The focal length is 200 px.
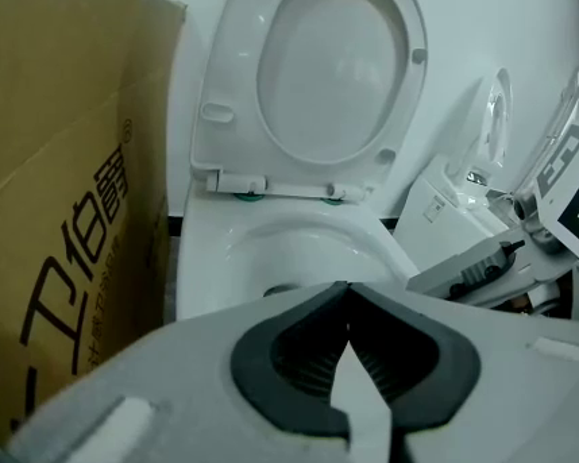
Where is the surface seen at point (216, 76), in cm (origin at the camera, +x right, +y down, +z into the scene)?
(-9.8, -17.7, 20.1)

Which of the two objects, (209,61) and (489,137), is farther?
(489,137)

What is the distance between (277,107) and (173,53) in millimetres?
315

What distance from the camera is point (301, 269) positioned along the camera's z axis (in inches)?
17.67

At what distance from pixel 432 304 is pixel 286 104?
291mm

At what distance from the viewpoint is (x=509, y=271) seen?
0.09 metres

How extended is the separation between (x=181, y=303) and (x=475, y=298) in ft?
0.84

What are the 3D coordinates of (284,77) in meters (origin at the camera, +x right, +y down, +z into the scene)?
(-0.018, -0.206, 0.231)

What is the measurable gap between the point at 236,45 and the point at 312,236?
347 mm

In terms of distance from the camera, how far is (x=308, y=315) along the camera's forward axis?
0.08 m

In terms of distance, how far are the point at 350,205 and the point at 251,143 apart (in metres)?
0.24

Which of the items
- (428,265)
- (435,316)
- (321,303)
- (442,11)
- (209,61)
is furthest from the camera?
(428,265)

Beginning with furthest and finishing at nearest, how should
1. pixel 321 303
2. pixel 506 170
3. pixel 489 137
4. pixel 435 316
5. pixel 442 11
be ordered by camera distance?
pixel 506 170 → pixel 489 137 → pixel 442 11 → pixel 321 303 → pixel 435 316

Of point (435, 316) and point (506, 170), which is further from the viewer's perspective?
point (506, 170)

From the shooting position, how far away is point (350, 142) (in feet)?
1.04

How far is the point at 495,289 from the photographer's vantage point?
0.308 ft

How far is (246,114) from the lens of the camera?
241mm

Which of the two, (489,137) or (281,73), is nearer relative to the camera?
(281,73)

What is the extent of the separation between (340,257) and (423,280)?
0.26 meters

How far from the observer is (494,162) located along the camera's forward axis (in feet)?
1.83

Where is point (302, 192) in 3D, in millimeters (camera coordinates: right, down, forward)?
(23, -71, 368)

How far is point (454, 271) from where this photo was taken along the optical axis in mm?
133

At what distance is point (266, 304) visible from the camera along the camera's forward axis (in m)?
0.09
